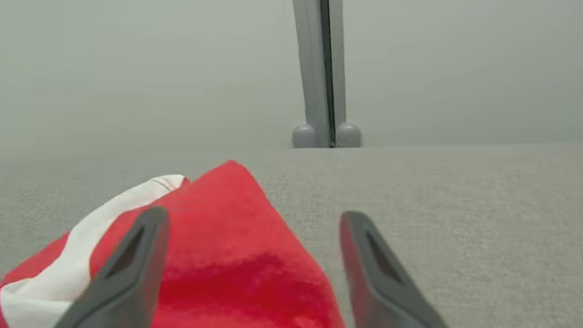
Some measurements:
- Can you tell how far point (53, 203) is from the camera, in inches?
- Estimated at 14.9in.
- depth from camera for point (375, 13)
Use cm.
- 59.6cm.
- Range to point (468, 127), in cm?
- Somewhere near 66.1cm.
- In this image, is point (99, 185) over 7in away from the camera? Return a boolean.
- True
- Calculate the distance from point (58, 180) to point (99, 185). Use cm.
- Straight line: 5.8cm.
